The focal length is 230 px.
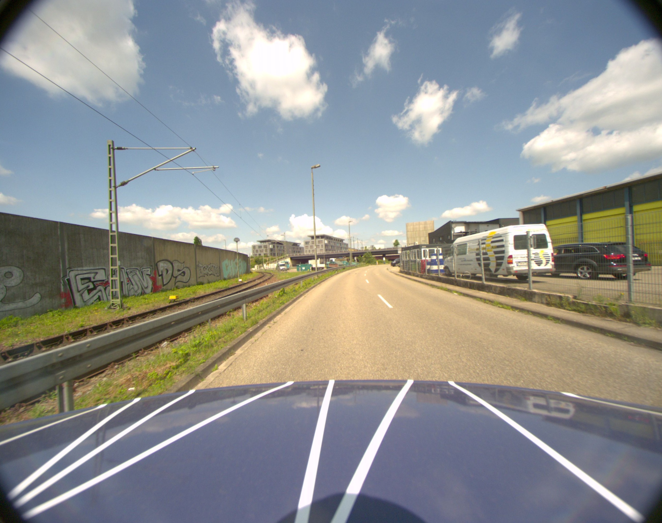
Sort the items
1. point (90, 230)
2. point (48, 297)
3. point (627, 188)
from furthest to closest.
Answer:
point (627, 188)
point (90, 230)
point (48, 297)

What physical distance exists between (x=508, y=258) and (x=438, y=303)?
403cm

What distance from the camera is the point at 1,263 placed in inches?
332

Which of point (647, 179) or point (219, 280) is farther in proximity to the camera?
point (219, 280)

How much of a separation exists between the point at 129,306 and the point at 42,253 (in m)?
3.80

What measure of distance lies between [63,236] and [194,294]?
6986 mm

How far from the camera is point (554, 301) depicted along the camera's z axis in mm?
6548

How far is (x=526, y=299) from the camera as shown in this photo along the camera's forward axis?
7.56 m

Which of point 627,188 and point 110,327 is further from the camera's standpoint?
point 627,188

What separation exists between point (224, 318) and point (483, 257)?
1182 cm

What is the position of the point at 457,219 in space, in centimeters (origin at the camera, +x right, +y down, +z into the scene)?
(2505, -890, 4672)

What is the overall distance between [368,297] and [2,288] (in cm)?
1385

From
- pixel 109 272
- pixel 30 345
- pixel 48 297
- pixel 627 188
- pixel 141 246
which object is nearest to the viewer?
pixel 30 345

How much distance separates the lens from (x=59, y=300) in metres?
10.2

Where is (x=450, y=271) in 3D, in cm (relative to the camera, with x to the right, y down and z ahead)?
(665, 42, 1311)

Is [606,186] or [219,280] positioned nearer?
[606,186]

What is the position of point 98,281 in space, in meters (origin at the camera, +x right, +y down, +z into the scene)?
(-12.23, 0.92, 12.15)

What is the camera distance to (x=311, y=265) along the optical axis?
153ft

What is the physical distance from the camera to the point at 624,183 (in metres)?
17.1

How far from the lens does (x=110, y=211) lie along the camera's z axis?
10326mm

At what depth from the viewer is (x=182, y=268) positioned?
20077 mm

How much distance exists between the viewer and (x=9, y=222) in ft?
28.6

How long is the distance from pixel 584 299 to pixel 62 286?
1959 cm
